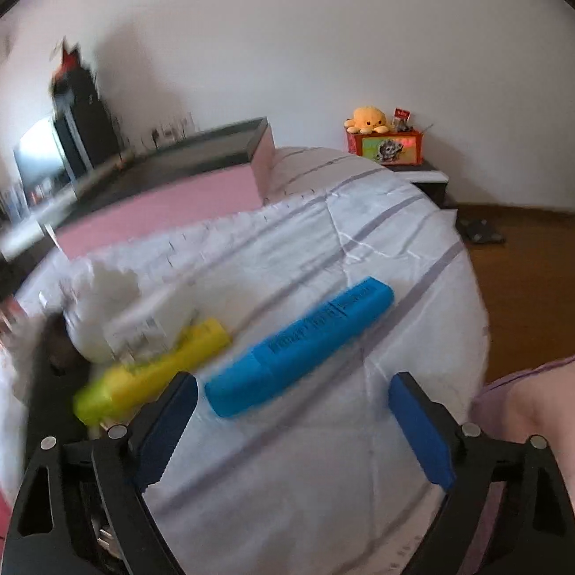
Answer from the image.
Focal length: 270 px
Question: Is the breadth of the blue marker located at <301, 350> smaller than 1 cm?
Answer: No

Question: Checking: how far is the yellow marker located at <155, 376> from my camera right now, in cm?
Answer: ~12.1 cm

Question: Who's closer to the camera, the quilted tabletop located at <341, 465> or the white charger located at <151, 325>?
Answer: The quilted tabletop

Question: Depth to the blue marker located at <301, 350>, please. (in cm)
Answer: ~11.2 cm

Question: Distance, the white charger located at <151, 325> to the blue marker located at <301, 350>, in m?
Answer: ~0.073 m

